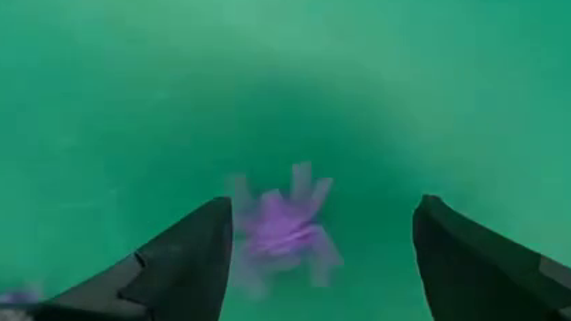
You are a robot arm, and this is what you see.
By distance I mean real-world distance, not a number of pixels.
Q1. Please determine how far apart the spot at (x=429, y=153) and the spot at (x=519, y=193) are.
A1. 0.026 m

Q2. How far off is the spot at (x=519, y=193) from whoever took this picture?
A2. 0.118 m

Q3. Which has the larger depth value, the spot at (x=515, y=271) or the spot at (x=142, y=73)?
A3. the spot at (x=142, y=73)

Q4. Depth estimate for the spot at (x=45, y=246), please.
A4. 0.125 m

Q5. What is the true 3D distance from the spot at (x=515, y=271) to the spot at (x=67, y=190)?
A5. 0.110 m

